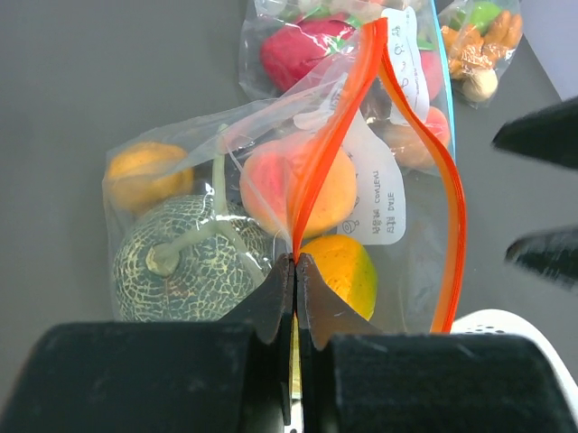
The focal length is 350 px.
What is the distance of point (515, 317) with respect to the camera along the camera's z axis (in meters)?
0.315

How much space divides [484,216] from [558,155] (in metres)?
0.330

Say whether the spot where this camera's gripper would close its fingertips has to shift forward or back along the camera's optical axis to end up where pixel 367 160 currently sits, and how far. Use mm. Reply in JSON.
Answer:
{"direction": "forward", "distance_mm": 71}

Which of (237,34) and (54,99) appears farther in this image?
(237,34)

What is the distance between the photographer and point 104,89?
1.180 ft

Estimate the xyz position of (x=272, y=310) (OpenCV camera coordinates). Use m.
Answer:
(-0.005, 0.023, 0.087)

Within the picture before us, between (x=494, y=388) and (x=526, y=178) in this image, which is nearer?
(x=494, y=388)

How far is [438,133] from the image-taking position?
385 mm

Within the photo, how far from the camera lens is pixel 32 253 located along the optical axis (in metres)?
0.294

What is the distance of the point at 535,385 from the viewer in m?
0.030

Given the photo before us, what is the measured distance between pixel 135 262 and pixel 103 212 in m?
0.128

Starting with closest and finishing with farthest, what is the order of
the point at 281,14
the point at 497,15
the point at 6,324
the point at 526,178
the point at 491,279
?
the point at 6,324 < the point at 281,14 < the point at 491,279 < the point at 497,15 < the point at 526,178

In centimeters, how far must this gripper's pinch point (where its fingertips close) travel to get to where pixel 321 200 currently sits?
8.2

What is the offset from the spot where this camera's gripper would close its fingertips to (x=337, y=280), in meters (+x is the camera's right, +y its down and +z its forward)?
(0.025, 0.019, 0.060)

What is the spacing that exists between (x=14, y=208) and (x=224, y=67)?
25.8 cm

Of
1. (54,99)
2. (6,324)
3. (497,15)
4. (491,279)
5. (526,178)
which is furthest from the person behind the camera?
(526,178)

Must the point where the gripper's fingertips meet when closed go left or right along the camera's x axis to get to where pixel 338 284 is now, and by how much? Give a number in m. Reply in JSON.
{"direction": "right", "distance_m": 0.025}

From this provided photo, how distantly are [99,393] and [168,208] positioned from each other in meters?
0.215

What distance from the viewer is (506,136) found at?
160 mm

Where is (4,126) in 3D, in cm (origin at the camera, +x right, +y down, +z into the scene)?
(-26.5, -8.3, 32.0)

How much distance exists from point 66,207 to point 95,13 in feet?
0.746

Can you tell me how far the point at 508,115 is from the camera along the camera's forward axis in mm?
546

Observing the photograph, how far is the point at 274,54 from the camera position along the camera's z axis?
1.201 ft

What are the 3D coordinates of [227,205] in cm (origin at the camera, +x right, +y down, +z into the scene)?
(-4.4, -0.8, 23.2)

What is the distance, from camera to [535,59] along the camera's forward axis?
0.623 m

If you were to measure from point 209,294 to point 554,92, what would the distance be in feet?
2.269

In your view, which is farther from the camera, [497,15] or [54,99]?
[497,15]
